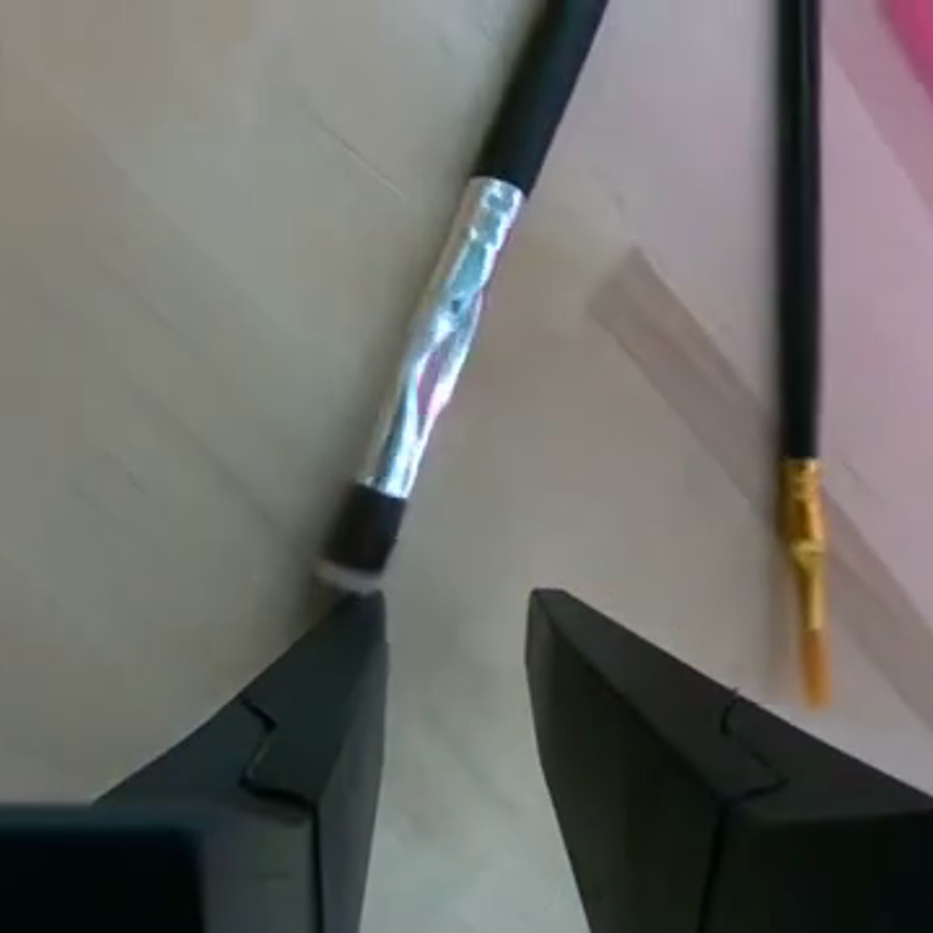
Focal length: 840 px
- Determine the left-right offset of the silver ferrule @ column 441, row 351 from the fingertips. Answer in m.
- left by 0.003 metres
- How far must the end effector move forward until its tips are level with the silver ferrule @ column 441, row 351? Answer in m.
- 0.010 metres
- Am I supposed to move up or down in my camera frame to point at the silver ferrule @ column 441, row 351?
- up
